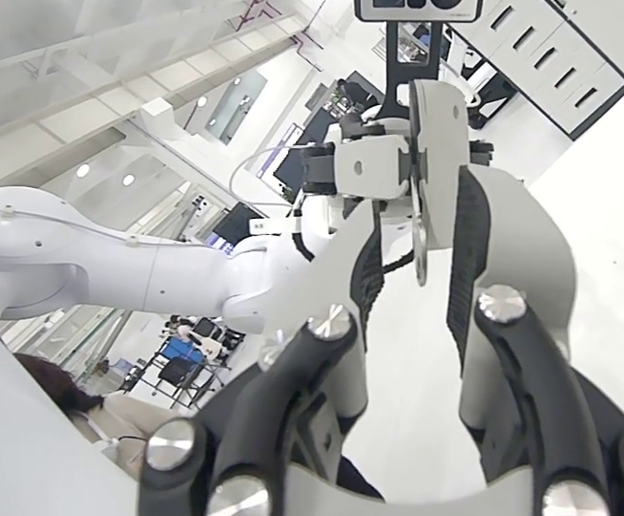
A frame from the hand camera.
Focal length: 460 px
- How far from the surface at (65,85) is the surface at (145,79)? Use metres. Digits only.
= 0.86
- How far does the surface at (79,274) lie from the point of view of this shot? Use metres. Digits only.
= 0.55
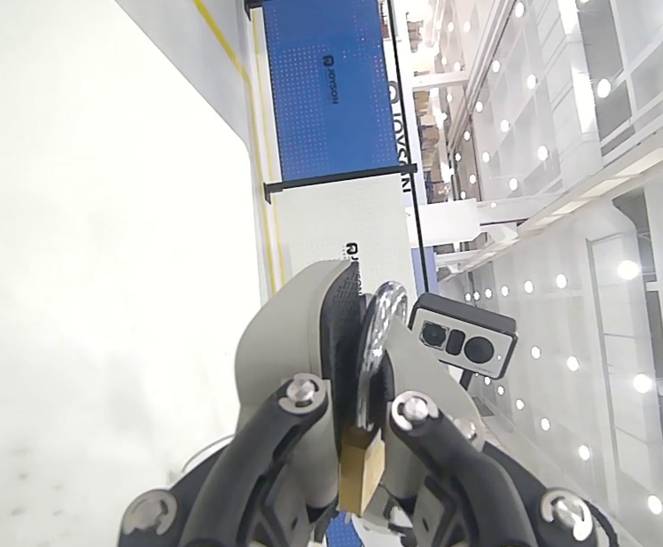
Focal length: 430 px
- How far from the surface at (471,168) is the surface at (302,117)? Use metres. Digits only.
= 6.42
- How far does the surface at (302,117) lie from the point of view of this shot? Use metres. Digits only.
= 3.12
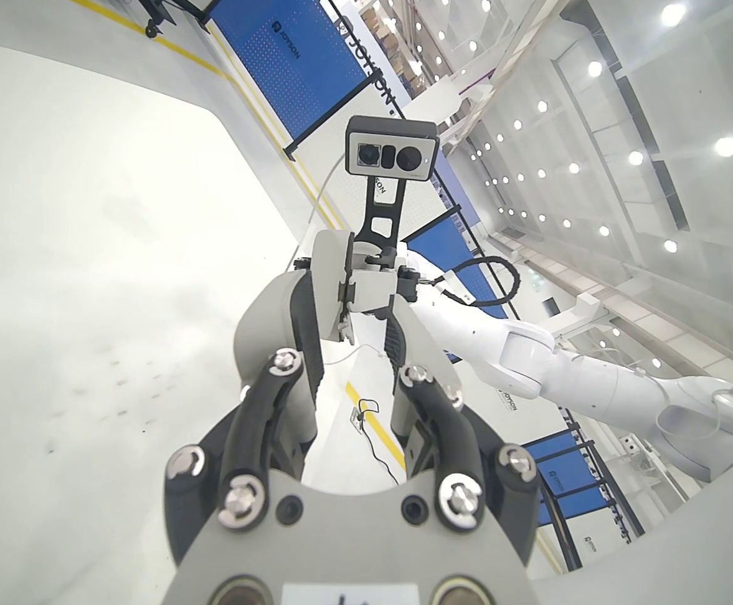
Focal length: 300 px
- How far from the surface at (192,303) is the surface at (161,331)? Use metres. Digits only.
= 0.06
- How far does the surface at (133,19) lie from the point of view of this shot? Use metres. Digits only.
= 1.57
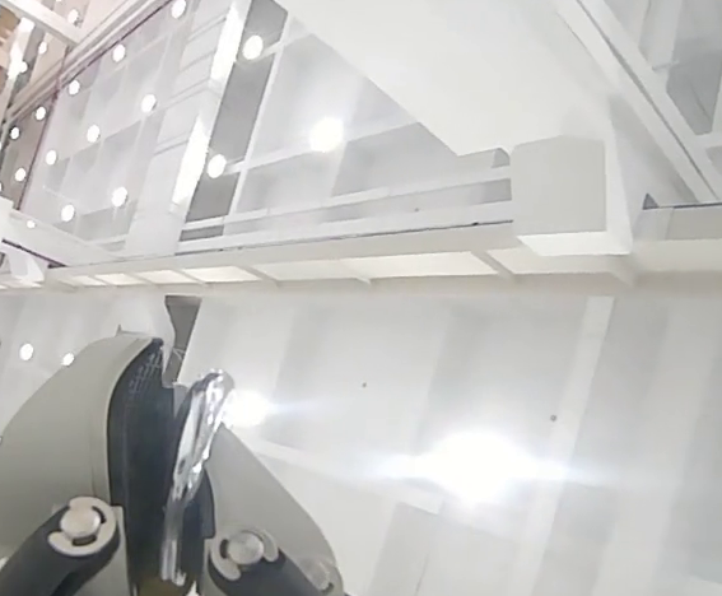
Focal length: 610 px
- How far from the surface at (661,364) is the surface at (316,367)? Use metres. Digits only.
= 2.97
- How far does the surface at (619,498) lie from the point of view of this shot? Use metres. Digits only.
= 4.33
